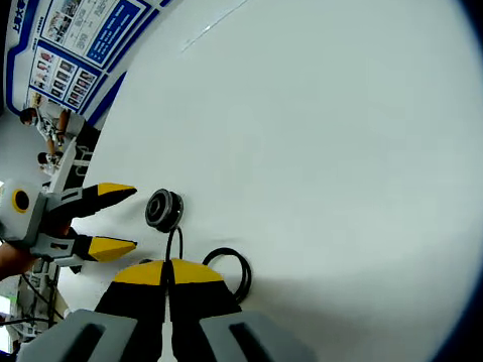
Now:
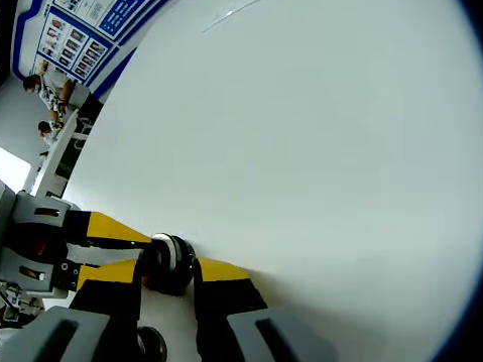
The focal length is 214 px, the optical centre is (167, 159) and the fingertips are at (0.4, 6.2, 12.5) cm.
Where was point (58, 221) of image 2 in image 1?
[79, 196]
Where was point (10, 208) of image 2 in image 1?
[44, 203]
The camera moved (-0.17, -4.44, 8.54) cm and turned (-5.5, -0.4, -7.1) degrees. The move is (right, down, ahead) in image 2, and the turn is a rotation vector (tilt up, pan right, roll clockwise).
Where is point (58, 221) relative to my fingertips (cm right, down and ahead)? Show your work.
In image 1: (79, 196)
Lens distortion: too large to triangulate
Depth ≈ 14.2 cm
Right of the camera ≈ -8.2 cm
Down from the camera ≈ 4.7 cm
From the fingertips = (right, down, depth) - fingertips = (-8.2, 4.7, 14.2) - (0.4, 6.2, 12.5) = (-8.6, -1.5, 1.7) cm
If I closed now, would that point be between the fingertips? no
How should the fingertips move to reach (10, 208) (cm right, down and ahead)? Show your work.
In image 1: (44, 203)
Lens distortion: too large to triangulate
Depth ≈ 14.2 cm
Right of the camera ≈ -13.3 cm
Down from the camera ≈ 4.1 cm
From the fingertips = (right, down, depth) - fingertips = (-13.3, 4.1, 14.2) - (0.4, 6.2, 12.5) = (-13.7, -2.1, 1.7) cm
If I closed now, would that point be between the fingertips? no
